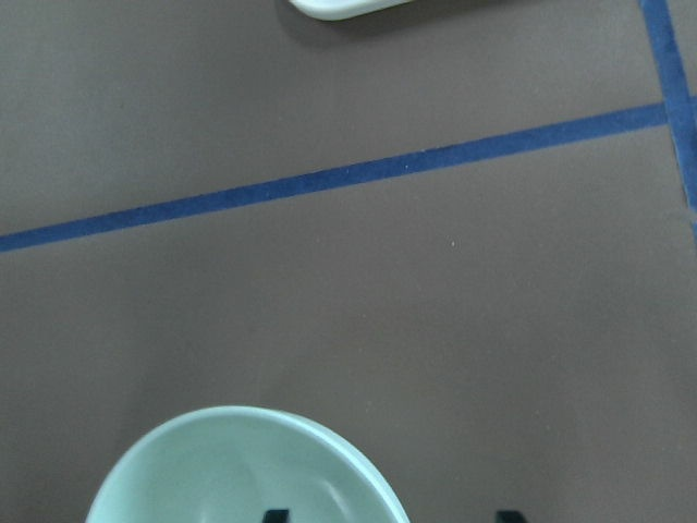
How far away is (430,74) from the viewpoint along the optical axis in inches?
9.35

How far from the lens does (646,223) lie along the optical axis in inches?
8.10

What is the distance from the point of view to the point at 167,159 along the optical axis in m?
0.271

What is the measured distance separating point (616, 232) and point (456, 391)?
3.71 inches

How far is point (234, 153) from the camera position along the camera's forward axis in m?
0.261

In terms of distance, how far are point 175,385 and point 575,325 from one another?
0.190 metres

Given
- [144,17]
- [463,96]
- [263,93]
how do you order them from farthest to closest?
1. [144,17]
2. [263,93]
3. [463,96]

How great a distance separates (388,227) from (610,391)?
115mm

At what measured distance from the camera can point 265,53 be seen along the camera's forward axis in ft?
0.861

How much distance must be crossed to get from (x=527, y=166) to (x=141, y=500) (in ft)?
0.734

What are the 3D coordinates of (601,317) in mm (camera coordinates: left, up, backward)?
(-103, -24, -206)

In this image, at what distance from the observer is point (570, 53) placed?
0.222m

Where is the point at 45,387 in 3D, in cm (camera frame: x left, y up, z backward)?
(16.6, -7.0, -27.4)

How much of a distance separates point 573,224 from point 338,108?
12.2cm

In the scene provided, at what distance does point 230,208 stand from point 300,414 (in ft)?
0.353

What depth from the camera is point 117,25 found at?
0.955 ft

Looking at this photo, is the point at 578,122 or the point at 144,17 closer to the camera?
the point at 578,122

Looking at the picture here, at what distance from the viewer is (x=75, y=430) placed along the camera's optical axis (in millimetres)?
266

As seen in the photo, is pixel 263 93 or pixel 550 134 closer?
pixel 550 134

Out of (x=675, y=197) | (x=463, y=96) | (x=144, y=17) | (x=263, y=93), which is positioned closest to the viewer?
(x=675, y=197)

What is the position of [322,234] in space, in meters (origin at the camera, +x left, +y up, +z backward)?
(0.013, 0.012, -0.242)

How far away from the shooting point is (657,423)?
19.6 cm

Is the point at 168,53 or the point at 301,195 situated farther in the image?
the point at 168,53
